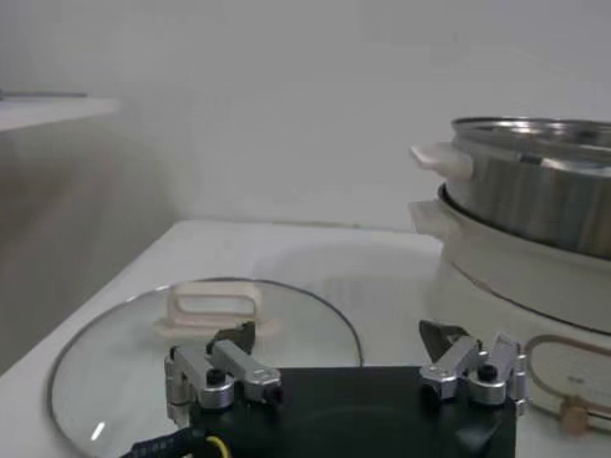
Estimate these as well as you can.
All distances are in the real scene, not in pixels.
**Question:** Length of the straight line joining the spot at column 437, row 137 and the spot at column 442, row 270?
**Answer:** They're about 35 cm apart.

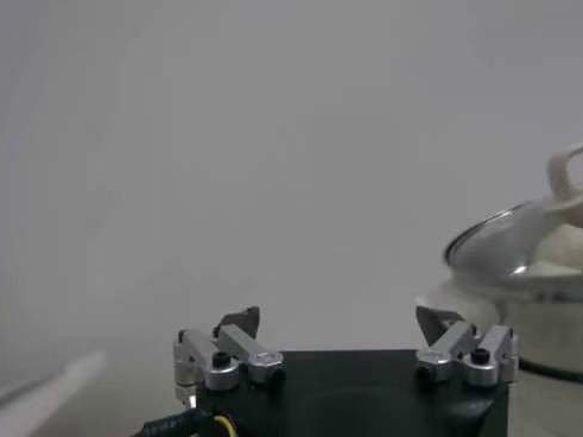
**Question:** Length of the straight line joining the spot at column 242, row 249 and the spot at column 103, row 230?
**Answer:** They're about 23 cm apart.

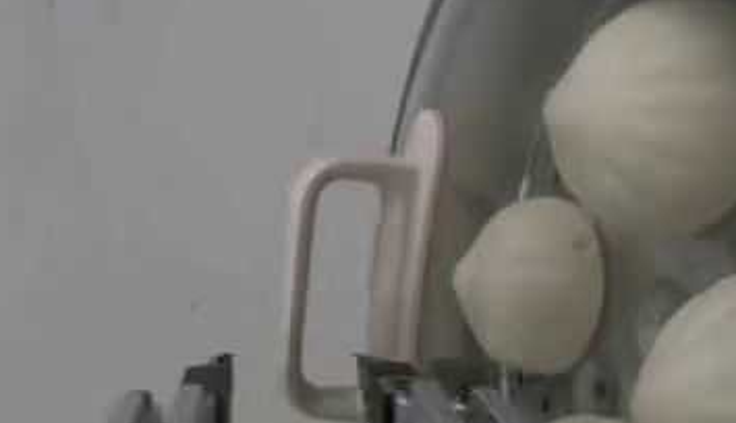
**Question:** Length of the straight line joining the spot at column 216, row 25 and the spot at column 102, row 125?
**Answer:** They're about 12 cm apart.

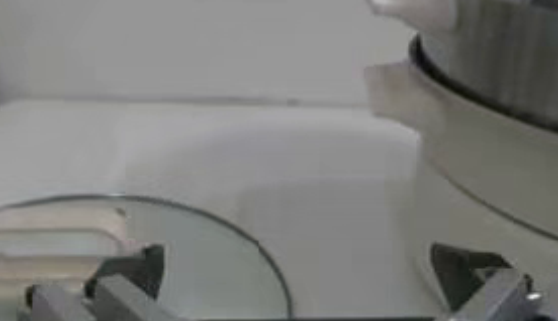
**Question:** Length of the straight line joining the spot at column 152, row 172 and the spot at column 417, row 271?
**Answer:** They're about 26 cm apart.

